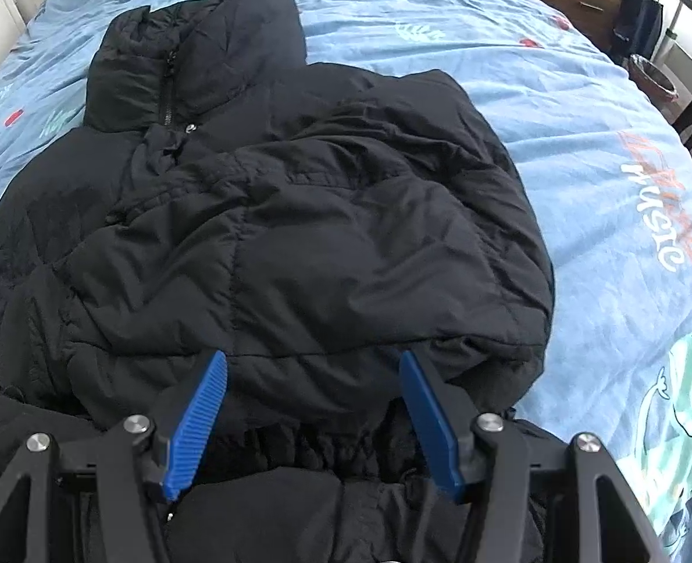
What depth does the camera see the spot at (340, 419) at? 7.3 inches.
How far is it from the spot at (255, 537) over to the spot at (340, 419)? 3.1 inches.
I'm trying to figure out if the spot at (320, 226) or the spot at (434, 437) is closer to the camera. Which? The spot at (434, 437).
